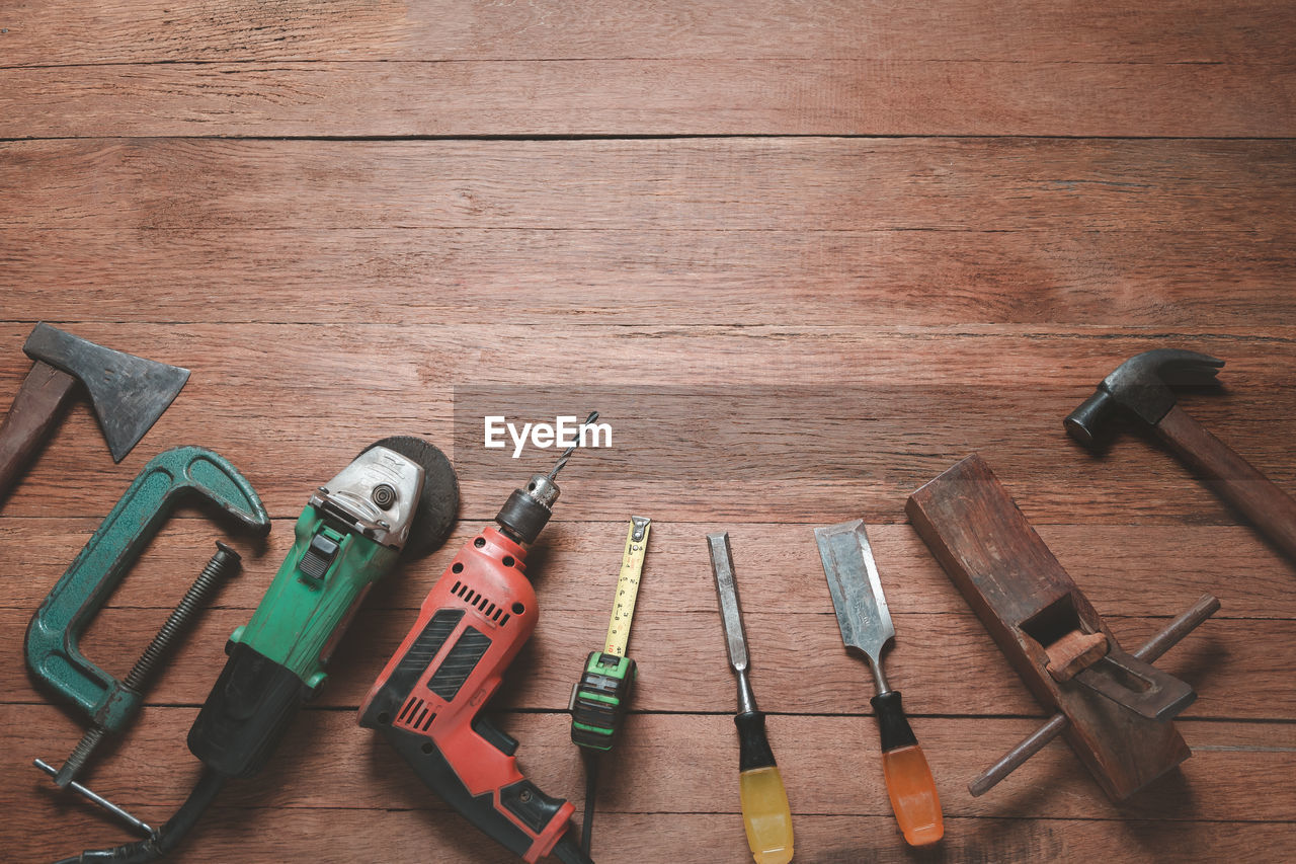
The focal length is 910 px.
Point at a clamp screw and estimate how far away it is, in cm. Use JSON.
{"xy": [158, 649], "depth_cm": 67.2}
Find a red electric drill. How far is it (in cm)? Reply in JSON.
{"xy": [470, 679], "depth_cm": 62.9}
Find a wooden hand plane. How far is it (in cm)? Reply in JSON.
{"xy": [1054, 634], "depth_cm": 66.6}
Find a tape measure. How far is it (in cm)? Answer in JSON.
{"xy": [612, 659], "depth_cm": 64.4}
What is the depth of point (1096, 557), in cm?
70.3
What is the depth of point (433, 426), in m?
0.736
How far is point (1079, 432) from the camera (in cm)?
71.5
